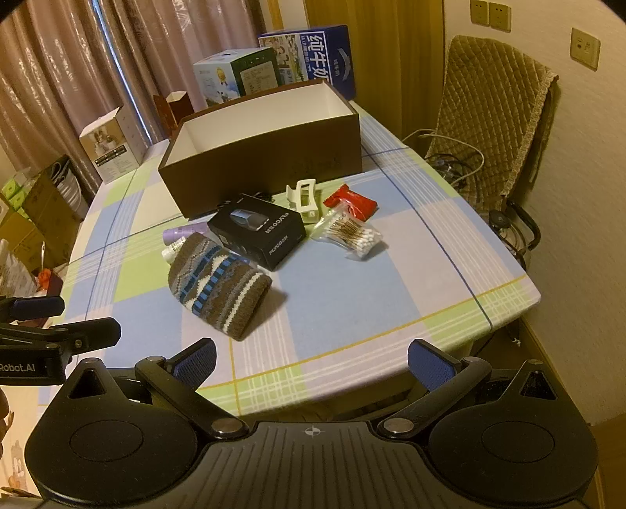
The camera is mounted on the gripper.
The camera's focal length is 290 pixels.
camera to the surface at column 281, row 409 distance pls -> 0.272 metres
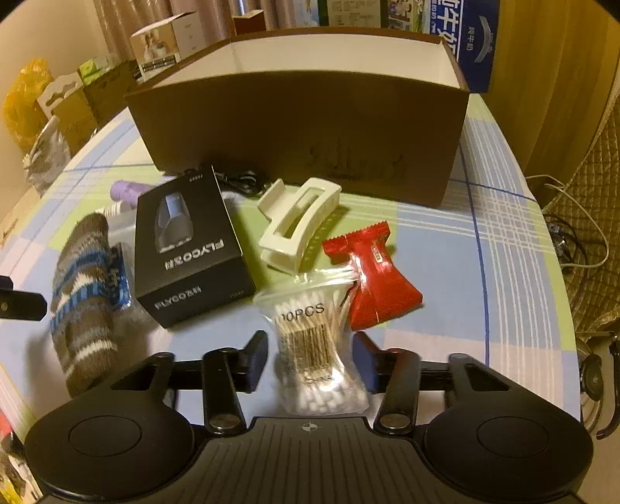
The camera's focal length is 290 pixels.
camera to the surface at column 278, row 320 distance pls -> 0.148 metres
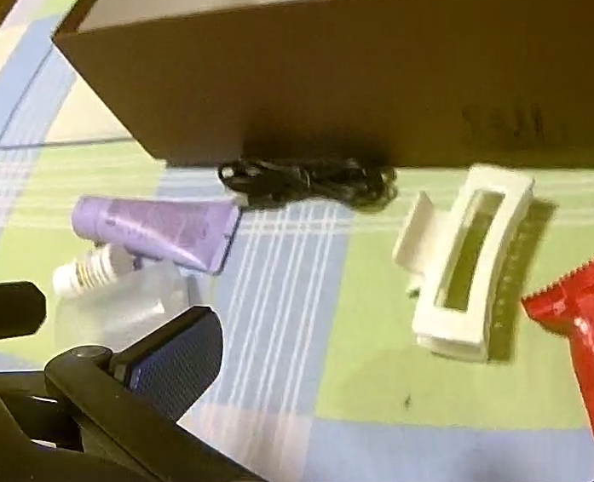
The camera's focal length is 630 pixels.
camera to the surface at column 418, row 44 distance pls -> 0.231 metres
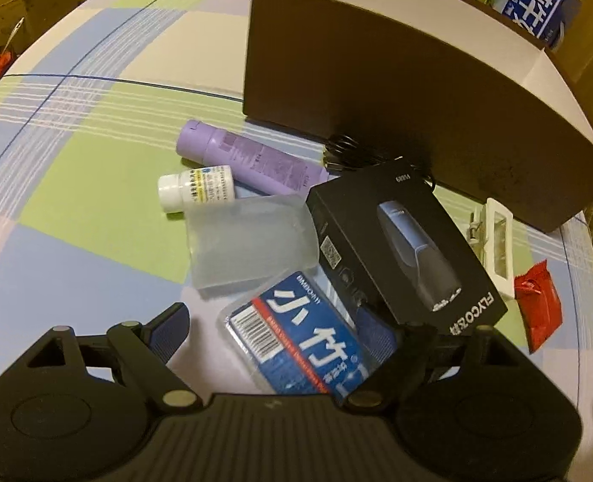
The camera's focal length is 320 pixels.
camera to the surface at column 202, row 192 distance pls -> 0.170 metres
